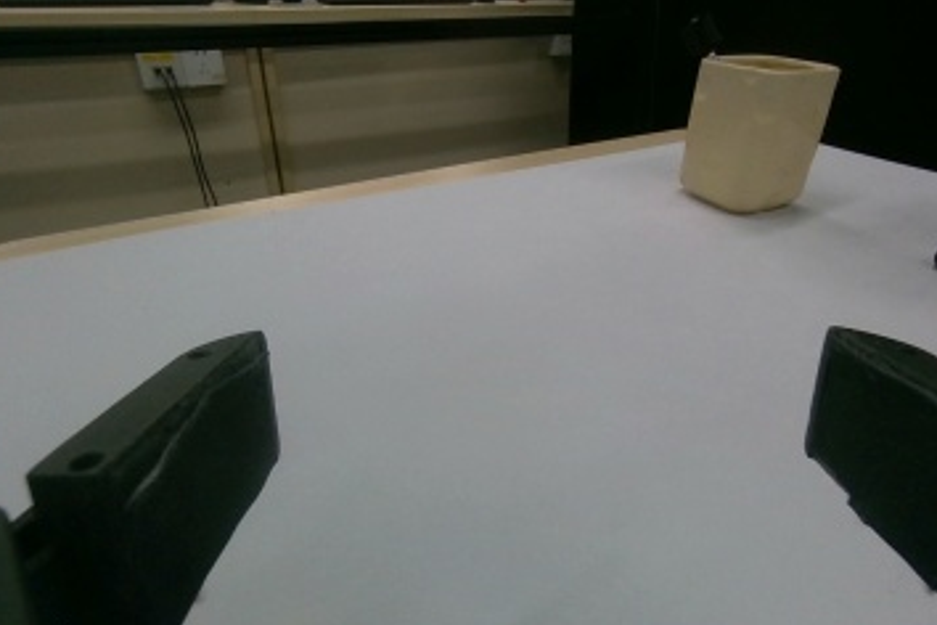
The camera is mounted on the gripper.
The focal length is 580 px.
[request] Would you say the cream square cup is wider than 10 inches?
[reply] No.
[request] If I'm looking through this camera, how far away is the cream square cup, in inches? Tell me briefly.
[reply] It's roughly 16.1 inches from the lens.
